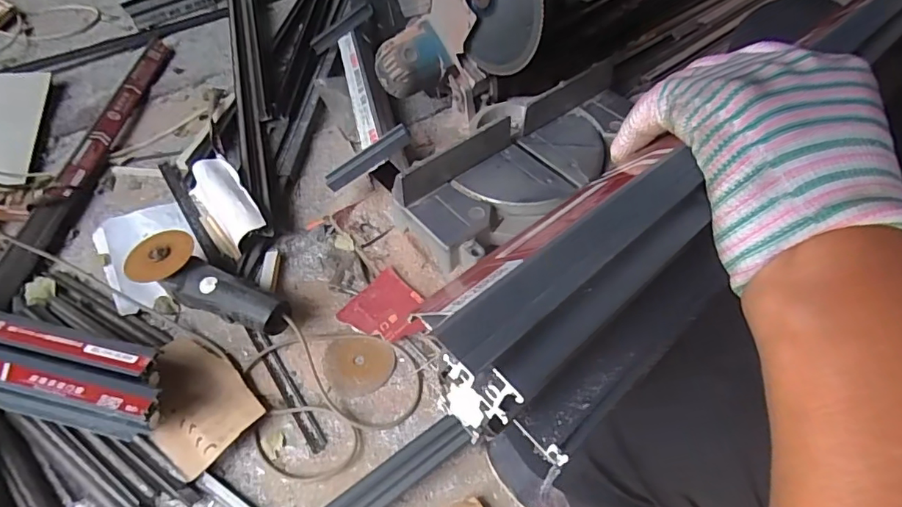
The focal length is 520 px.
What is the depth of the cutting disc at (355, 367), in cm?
75.8
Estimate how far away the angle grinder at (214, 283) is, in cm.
79.9
